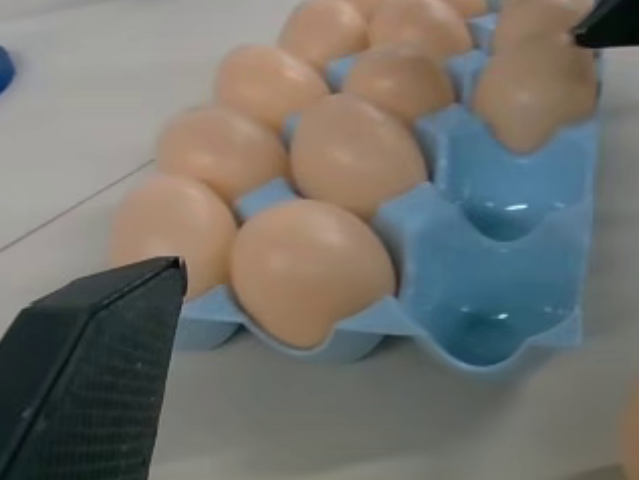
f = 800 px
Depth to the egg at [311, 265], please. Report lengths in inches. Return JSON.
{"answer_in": 7.7}
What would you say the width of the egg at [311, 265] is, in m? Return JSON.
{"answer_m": 0.038}
